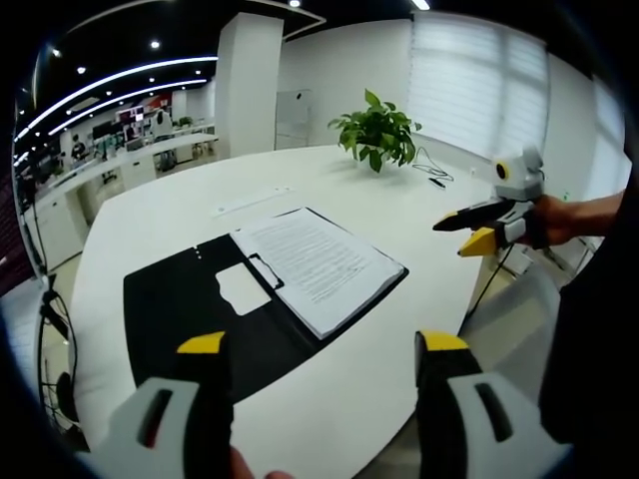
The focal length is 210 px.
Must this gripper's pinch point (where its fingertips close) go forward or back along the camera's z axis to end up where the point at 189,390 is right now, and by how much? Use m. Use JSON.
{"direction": "back", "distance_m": 0.070}

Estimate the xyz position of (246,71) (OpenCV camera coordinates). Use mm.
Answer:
(-978, -2178, 1949)

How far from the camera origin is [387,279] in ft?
1.103

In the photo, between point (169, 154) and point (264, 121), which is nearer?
point (264, 121)

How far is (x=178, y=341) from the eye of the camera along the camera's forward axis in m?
0.218

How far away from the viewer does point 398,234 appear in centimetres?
49.4

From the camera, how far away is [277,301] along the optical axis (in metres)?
0.303

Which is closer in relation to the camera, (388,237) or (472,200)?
(388,237)

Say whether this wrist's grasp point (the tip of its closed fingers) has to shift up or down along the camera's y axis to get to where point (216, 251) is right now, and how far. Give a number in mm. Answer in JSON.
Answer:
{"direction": "up", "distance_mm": 33}

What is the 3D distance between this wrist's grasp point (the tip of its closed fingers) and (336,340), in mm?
163

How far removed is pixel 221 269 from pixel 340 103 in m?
2.969

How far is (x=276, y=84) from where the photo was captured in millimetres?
2376

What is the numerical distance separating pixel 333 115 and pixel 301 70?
45.39 inches

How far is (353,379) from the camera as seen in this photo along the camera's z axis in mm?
212

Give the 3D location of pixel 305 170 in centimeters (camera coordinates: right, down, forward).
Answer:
(-7.1, -29.7, 86.8)

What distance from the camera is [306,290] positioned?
0.316m

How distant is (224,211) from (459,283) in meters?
0.595

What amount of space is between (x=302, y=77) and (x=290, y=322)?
3.716m

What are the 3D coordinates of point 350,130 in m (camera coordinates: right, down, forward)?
(0.130, -0.484, 0.840)

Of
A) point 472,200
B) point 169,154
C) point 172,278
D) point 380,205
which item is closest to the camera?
point 172,278

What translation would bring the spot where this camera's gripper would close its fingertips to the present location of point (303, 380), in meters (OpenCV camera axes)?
(-0.025, 0.109, 0.092)

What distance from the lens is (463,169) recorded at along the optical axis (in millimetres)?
1870

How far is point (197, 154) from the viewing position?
407.1 cm

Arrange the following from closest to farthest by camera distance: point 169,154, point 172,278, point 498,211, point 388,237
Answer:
1. point 498,211
2. point 172,278
3. point 388,237
4. point 169,154

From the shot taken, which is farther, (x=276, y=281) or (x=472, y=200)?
(x=472, y=200)

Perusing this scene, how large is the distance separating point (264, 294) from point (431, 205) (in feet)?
2.117

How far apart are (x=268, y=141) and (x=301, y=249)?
301.5cm
